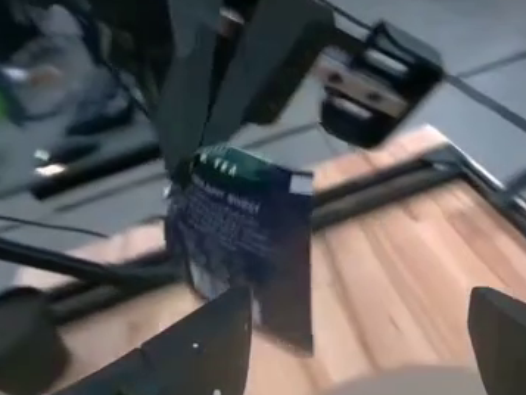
Should the jaws be shifted right to match up with the dark navy tea packet @ (x=237, y=195)?
No

For the hand to aim right at the dark navy tea packet @ (x=237, y=195), up or down according to its camera?
Up

Depth to the dark navy tea packet @ (x=237, y=195), please. I need it in cm.
13.2 centimetres

